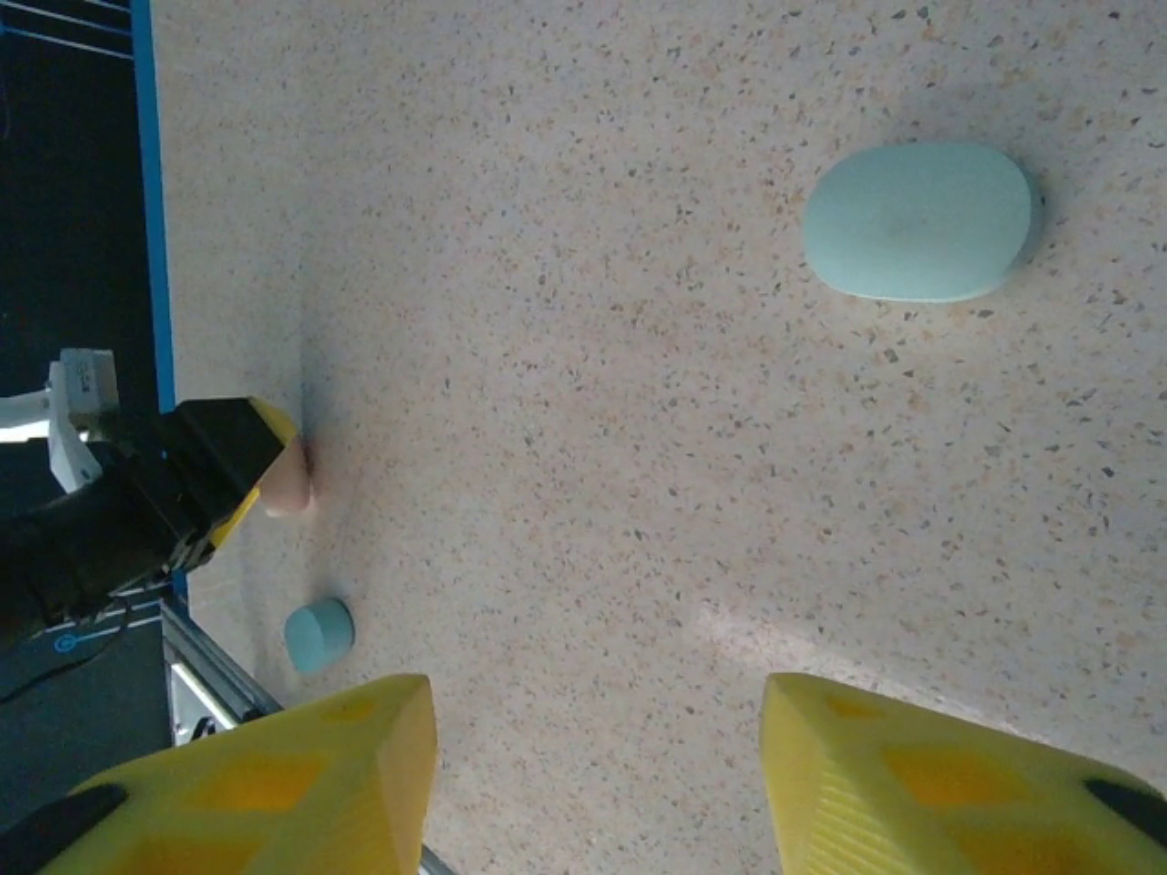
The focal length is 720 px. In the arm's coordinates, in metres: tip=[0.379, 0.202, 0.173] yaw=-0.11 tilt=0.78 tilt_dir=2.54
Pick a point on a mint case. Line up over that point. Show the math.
Mint case: at (916, 223)
Going straight down, the gripper lands at: (948, 505)
Offset right in the image ≈ -0.004 m
Offset up in the image ≈ 0.079 m
Image right, in the arm's axes = (cos(yaw), sin(yaw)) = (cos(-0.11), sin(-0.11)) = (0.994, -0.110)
Image up, in the arm's axes = (-sin(yaw), cos(yaw)) = (0.110, 0.994)
Move = offset right × image right + offset up × image up = -0.004 × (0.994, -0.110) + 0.079 × (0.110, 0.994) = (0.005, 0.079) m
New position = tip + move = (0.379, 0.202) + (0.005, 0.079) = (0.384, 0.281) m
Length of the move = √(0.005² + 0.079²) = 0.079 m
Lined up before moving (within 0.02 m)? 0.079 ≥ 0.02, so no
